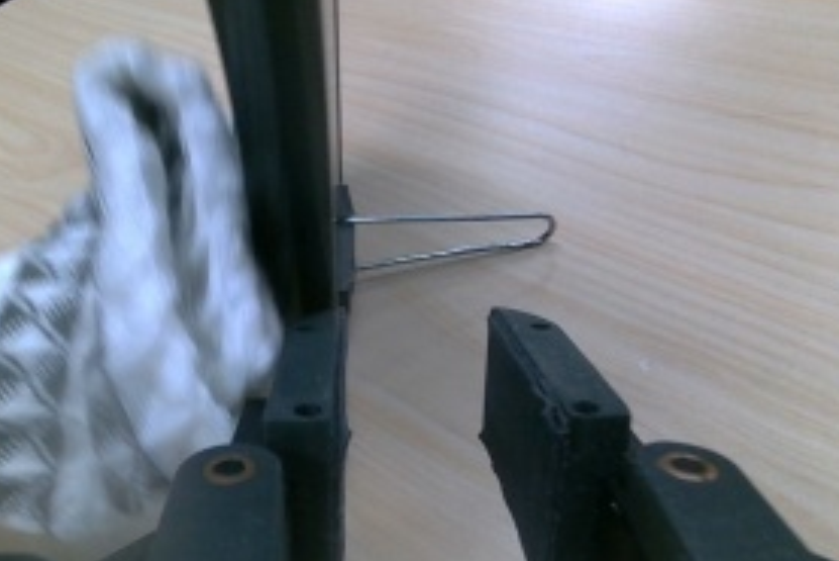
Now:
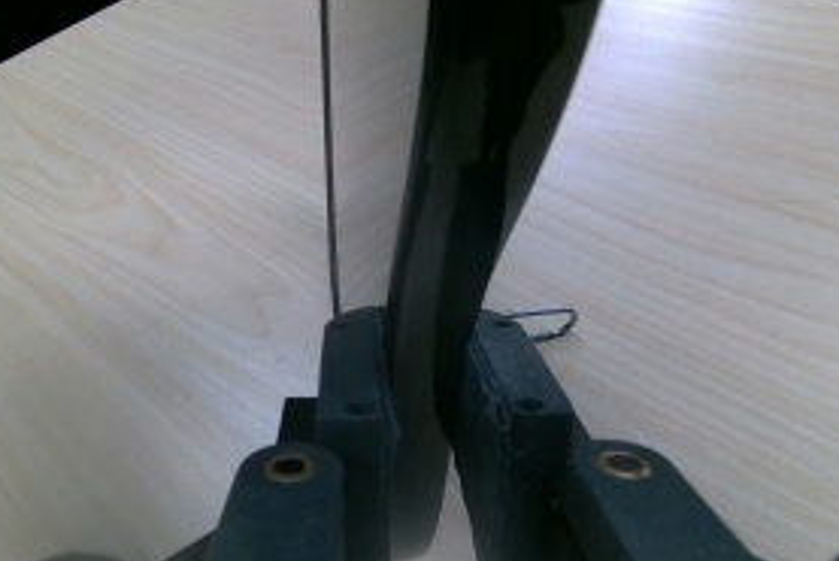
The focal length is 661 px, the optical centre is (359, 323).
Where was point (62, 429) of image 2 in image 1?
hidden
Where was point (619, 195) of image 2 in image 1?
[605, 120]
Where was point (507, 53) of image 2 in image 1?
moved
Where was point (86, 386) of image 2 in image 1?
hidden
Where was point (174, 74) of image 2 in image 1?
[130, 32]
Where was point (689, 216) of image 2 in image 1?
[680, 136]
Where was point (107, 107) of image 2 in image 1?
[62, 70]
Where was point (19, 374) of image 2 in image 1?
out of view
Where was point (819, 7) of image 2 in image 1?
out of view
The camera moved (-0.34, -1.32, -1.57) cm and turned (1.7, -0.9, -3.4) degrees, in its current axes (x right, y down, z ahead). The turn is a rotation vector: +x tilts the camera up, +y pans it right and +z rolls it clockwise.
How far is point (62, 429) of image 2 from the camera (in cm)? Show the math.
Match in image 1: hidden, so can't triangulate
Depth ≈ 24.5 cm
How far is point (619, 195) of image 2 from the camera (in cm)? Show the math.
Match in image 1: (605, 120)
Lens distortion: small
With the camera's turn undone = (605, 120) rotated by (-1.7, 0.9, 3.4) degrees = (626, 155)
Parallax in y = 155 − 195 = -40 px
Pixels from centre = 155 − 323 = -168 px
Depth = (focal length × move down − pixels from centre × move ahead) / parallax = (661 × (-1.32) − (-168) × (-1.57)) / (-40) = (-872.52 − 263.76) / (-40) = -1136.28 / (-40) = 28.4 cm
